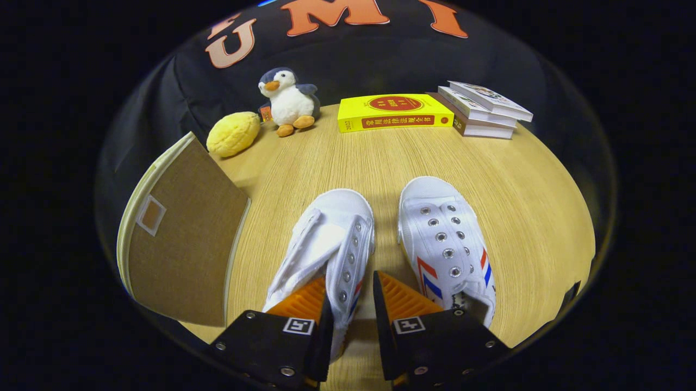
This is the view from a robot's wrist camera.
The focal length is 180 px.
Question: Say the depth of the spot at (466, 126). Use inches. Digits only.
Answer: 11.4

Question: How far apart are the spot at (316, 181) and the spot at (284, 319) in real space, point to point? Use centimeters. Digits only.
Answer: 24.5

